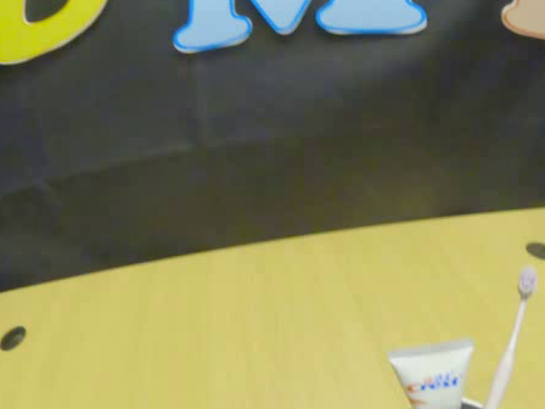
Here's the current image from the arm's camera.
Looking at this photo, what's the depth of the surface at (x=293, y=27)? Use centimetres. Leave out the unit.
58.0
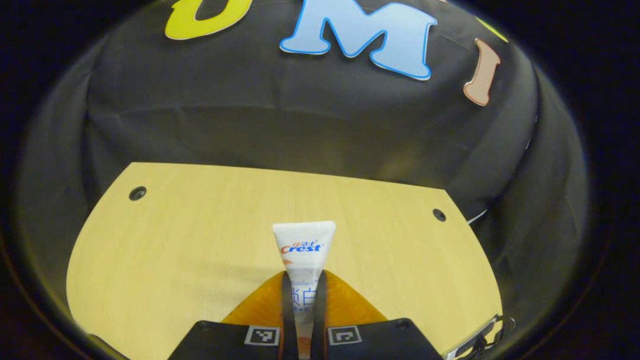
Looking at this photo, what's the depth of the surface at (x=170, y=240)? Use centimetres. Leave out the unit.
28.7
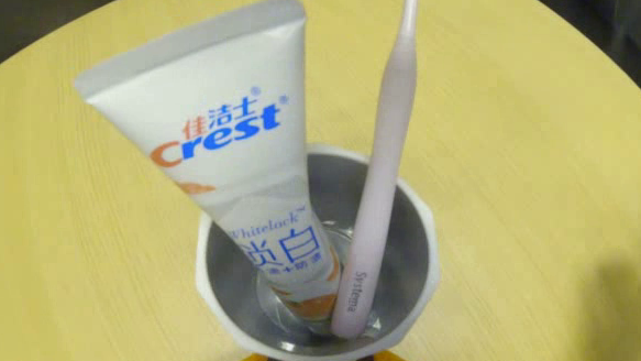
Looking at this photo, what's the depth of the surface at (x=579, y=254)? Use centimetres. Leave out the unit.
21.5
